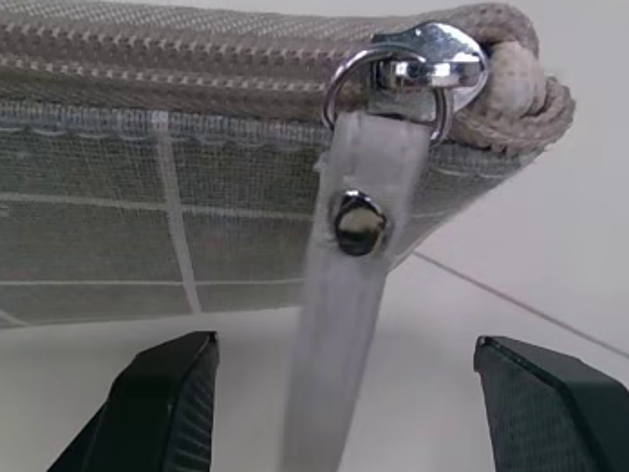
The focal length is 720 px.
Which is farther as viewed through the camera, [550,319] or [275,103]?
[550,319]

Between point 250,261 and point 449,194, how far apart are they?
0.120 ft

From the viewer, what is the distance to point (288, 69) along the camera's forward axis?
84 millimetres

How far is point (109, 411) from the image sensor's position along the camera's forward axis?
7.2 cm

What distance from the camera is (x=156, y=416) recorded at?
7.1 cm

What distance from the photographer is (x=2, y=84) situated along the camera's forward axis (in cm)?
8.3

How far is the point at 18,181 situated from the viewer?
0.315ft

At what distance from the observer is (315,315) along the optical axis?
0.310 ft

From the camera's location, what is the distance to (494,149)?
3.73 inches

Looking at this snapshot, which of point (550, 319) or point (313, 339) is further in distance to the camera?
point (550, 319)

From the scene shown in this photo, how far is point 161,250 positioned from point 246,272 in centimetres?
1.6

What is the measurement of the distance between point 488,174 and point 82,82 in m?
0.054

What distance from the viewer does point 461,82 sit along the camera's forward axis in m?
0.085

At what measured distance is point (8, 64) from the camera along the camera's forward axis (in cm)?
8.3

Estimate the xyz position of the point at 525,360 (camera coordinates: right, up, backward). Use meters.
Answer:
(0.026, -0.015, -0.088)

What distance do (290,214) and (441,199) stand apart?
0.021m

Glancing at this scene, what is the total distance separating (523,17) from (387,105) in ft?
0.070

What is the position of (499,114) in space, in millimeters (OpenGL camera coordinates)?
(23, 15, -91)

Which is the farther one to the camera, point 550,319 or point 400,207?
point 550,319

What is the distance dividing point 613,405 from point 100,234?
0.250 ft

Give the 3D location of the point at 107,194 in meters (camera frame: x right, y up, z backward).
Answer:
(-0.029, 0.006, -0.100)
